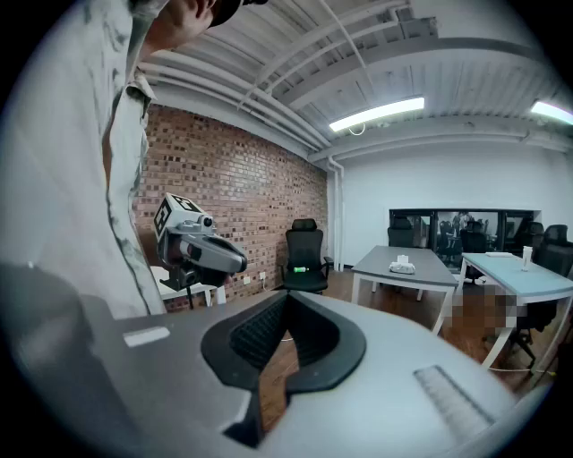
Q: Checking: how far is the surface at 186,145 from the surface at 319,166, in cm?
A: 254.3 centimeters
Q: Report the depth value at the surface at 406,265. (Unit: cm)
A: 77.7 centimeters
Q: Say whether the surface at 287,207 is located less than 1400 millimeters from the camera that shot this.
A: No
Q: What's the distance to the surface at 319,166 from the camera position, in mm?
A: 2865 millimeters
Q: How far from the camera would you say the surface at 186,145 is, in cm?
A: 107.0 centimeters
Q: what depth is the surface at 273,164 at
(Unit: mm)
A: 1934 millimeters
